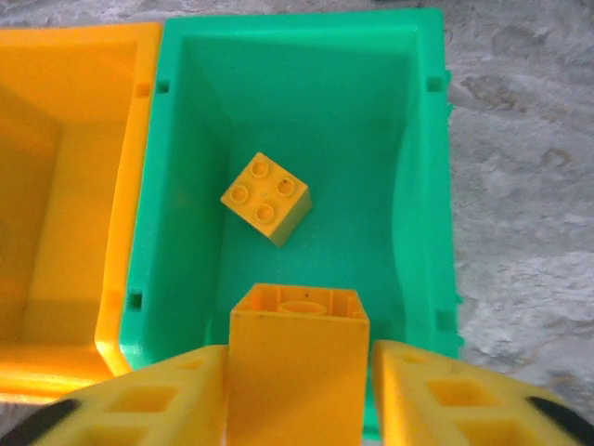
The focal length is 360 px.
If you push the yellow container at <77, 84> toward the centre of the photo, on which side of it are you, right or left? left
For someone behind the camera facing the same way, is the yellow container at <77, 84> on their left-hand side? yes
